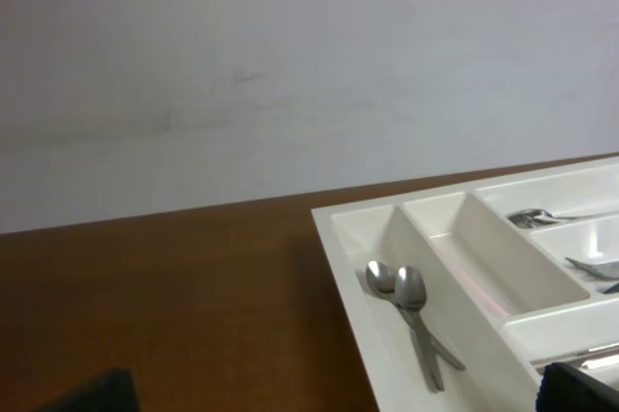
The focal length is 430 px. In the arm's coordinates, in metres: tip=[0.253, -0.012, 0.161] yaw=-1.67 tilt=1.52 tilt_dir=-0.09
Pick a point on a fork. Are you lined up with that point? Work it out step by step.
Fork: at (611, 270)
Going straight down, the gripper lands: below the image
Offset right in the image ≈ 0.238 m
Offset up in the image ≈ 0.261 m
Image right, in the arm's axes = (cos(yaw), sin(yaw)) = (cos(-1.67), sin(-1.67)) = (-0.099, -0.995)
Image up, in the arm's axes = (-sin(yaw), cos(yaw)) = (0.995, -0.099)
Move = offset right × image right + offset up × image up = 0.238 × (-0.099, -0.995) + 0.261 × (0.995, -0.099) = (0.236, -0.263) m
New position = tip + move = (0.253, -0.012) + (0.236, -0.263) = (0.489, -0.275) m
Distance to move = √(0.236² + (-0.263)²) = 0.353 m
Lined up (within 0.02 m)? 0.353 ≥ 0.02, so no
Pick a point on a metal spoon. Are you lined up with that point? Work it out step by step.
Metal spoon: at (382, 274)
Going straight down, the gripper lands: below the image
Offset right in the image ≈ 0.026 m
Offset up in the image ≈ 0.266 m
Image right, in the arm's axes = (cos(yaw), sin(yaw)) = (cos(-1.67), sin(-1.67)) = (-0.099, -0.995)
Image up, in the arm's axes = (-sin(yaw), cos(yaw)) = (0.995, -0.099)
Move = offset right × image right + offset up × image up = 0.026 × (-0.099, -0.995) + 0.266 × (0.995, -0.099) = (0.262, -0.052) m
New position = tip + move = (0.253, -0.012) + (0.262, -0.052) = (0.515, -0.064) m
Distance to move = √(0.262² + (-0.052)²) = 0.267 m
Lined up (within 0.02 m)? 0.267 ≥ 0.02, so no
